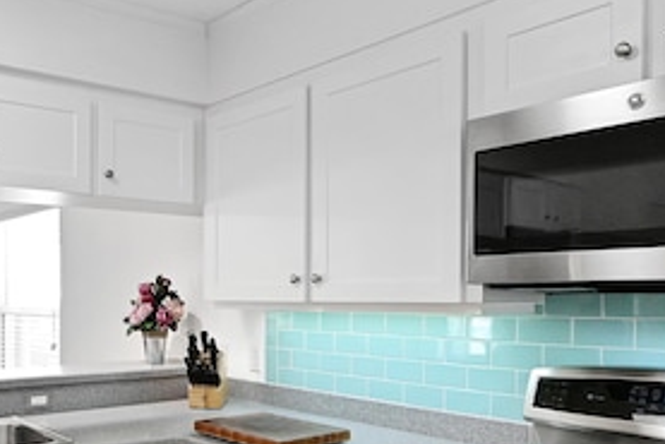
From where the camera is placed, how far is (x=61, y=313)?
3983mm

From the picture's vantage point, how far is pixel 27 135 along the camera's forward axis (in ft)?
7.30

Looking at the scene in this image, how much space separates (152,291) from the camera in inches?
110

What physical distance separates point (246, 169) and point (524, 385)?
119 cm

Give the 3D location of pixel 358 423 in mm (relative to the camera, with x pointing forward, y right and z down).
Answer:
(2404, 79, 708)

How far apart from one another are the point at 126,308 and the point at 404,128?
2394mm

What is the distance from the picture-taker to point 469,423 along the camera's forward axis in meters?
2.15

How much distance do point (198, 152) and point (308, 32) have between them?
0.65 m

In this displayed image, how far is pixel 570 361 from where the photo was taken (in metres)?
2.00

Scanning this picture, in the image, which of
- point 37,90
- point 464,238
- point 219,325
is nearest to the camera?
point 464,238

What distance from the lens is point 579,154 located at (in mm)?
1696

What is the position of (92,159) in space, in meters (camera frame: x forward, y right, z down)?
(2.40, -0.88, -0.23)

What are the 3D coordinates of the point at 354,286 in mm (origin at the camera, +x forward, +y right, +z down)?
(2143, 49, 203)

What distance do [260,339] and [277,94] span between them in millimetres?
993

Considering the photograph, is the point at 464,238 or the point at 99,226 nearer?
the point at 464,238

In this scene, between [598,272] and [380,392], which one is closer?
[598,272]

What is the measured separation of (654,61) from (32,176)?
5.79ft

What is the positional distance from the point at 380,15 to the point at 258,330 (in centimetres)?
129

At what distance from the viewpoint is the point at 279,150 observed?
2433 millimetres

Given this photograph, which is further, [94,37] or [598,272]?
[94,37]

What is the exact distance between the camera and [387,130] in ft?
6.95

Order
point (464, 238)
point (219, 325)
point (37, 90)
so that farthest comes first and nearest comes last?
1. point (219, 325)
2. point (37, 90)
3. point (464, 238)

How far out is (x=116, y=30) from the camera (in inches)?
99.5
